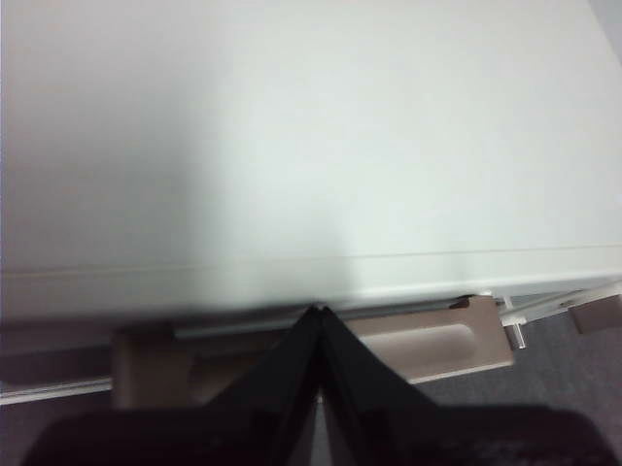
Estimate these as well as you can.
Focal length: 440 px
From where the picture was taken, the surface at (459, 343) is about 16 cm away.
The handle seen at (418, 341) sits 15 cm from the camera.
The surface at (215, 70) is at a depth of 14 cm.
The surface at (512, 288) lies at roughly 17 cm from the camera.
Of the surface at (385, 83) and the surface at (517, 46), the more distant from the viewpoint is the surface at (517, 46).
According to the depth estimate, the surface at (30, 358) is 15 cm from the camera.
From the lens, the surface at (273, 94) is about 15 cm away.
